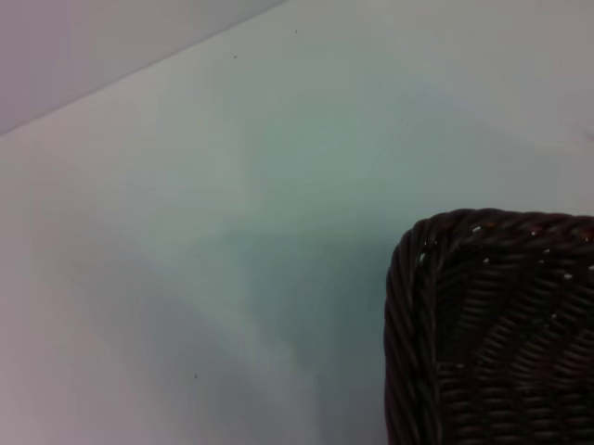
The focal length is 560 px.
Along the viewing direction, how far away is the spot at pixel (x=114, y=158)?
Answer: ~340 millimeters
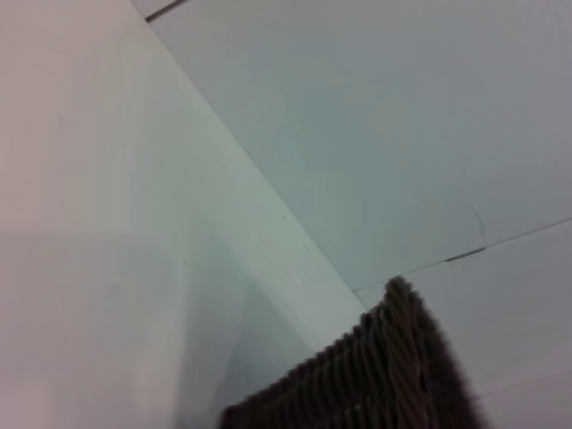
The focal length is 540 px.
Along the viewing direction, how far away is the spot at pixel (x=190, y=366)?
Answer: ~306 millimeters
